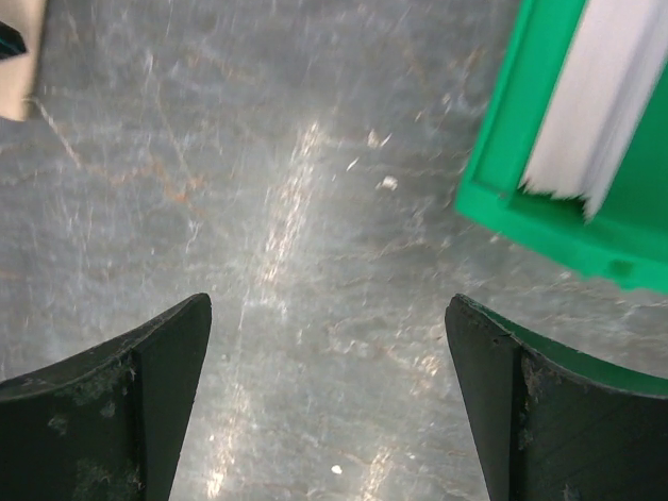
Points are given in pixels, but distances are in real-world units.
Operator: dist pixel <540, 390> to pixel <243, 120>? Answer in a sentence.
Robot: From pixel <540, 390> to pixel <243, 120> it is 21.4 centimetres.
Operator: what's the real distance pixel <64, 335> to pixel <121, 406>
Answer in a sentence.
Robot: As the crow flies, pixel <64, 335> to pixel <121, 406> is 29.7 centimetres.
Operator: Tell me the distance between the camera and pixel <243, 120>. Answer in a sentence.
Robot: The range from the camera to pixel <243, 120> is 24.4 centimetres.
Operator: distance from camera to pixel <427, 354>? Answer in a sentence.
Robot: The distance between the lens and pixel <427, 354> is 25.3 centimetres.
Operator: Depth of pixel <579, 436> from the viewer? Answer in a sentence.
Robot: The estimated depth of pixel <579, 436> from the camera is 7.1 centimetres.
Operator: What's the distance from my viewpoint to pixel <540, 390>? Answer in a sentence.
Robot: Seen from the camera, pixel <540, 390> lies at a depth of 8.3 centimetres.
Operator: farther from camera: pixel <64, 335> or pixel <121, 406>? Answer in a sentence.
Robot: Measured from the camera, the farther of pixel <64, 335> and pixel <121, 406> is pixel <64, 335>.
Operator: How far from the camera would you say pixel <477, 485> is? Answer in a sentence.
Robot: The image puts pixel <477, 485> at a depth of 26.7 centimetres.
